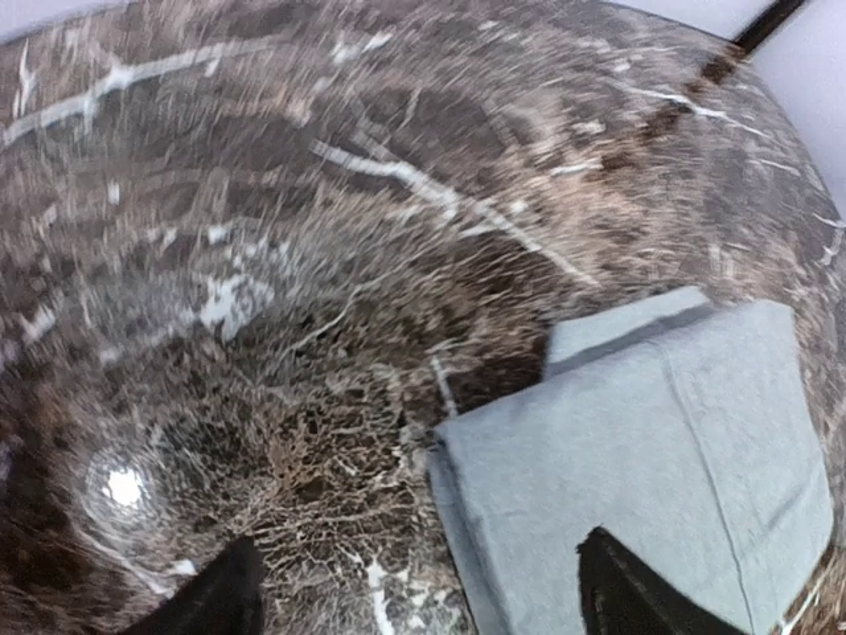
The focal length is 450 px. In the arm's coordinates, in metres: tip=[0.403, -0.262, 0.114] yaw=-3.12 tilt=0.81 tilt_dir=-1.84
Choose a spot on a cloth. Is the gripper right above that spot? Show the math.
Cloth: pixel (674, 442)
Where the gripper would land: (358, 524)
Offset right in the image ~ 0.146 m
Offset up in the image ~ 0.026 m
Image right, in the arm's axes = (cos(yaw), sin(yaw)) = (cos(-3.12), sin(-3.12)) = (-1.000, -0.022)
Image up, in the arm's axes = (-sin(yaw), cos(yaw)) = (0.022, -1.000)
Move = offset right * image right + offset up * image up = 0.146 * (-1.000, -0.022) + 0.026 * (0.022, -1.000) = (-0.145, -0.029) m
Target = tip + move = (0.403, -0.262) + (-0.145, -0.029) = (0.258, -0.291) m
Length of the move = sqrt((-0.145)**2 + (-0.029)**2) = 0.148 m
Lined up (within 0.02 m)? 0.148 >= 0.02, so no
